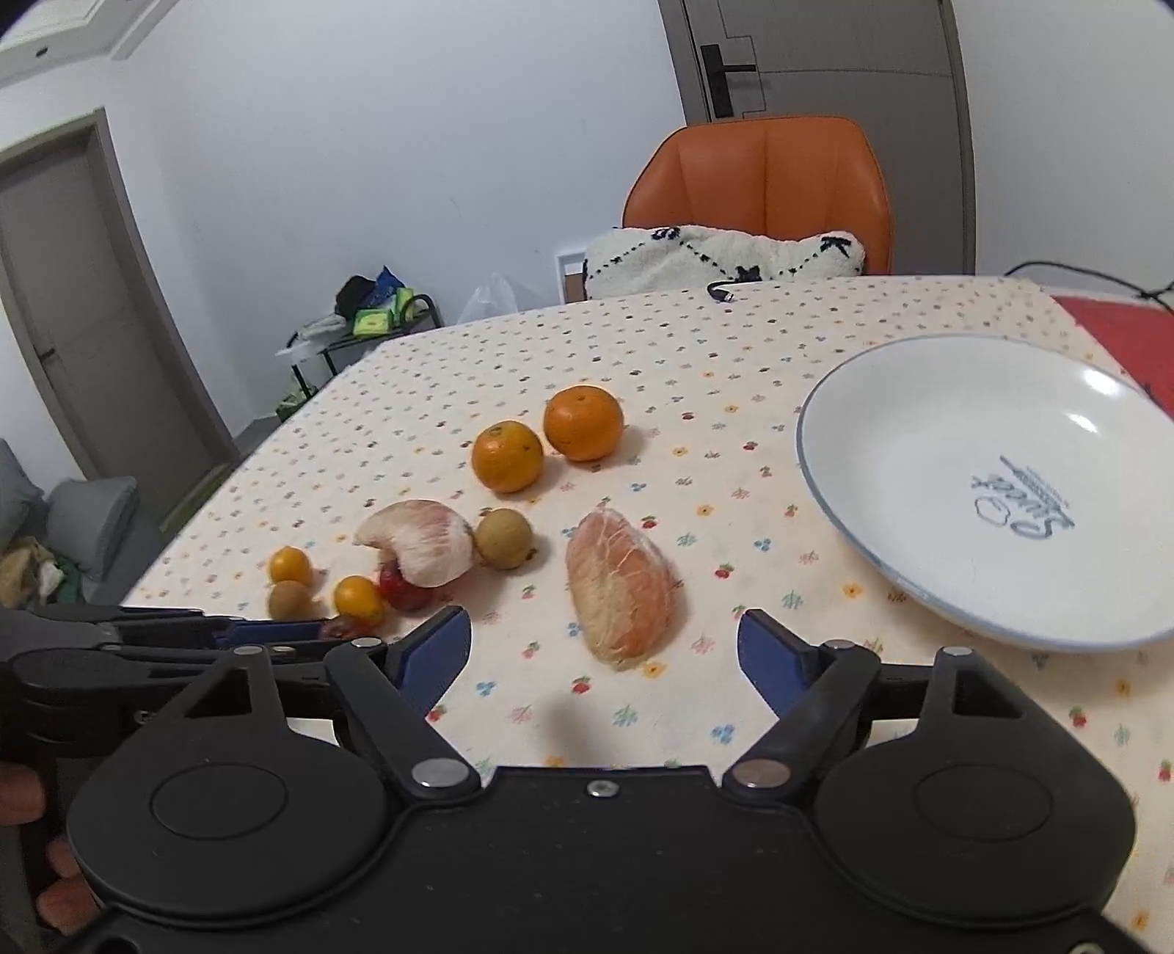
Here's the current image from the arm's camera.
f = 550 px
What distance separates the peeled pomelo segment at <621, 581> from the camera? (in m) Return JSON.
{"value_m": 0.201}
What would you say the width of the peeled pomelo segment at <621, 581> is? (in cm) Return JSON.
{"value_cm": 4.1}
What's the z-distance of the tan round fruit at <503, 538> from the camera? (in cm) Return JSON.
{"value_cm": 23.7}
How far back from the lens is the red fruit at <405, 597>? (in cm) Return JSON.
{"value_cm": 22.8}
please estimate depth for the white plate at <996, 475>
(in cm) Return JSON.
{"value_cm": 21.1}
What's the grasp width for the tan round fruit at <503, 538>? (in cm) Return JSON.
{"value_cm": 2.6}
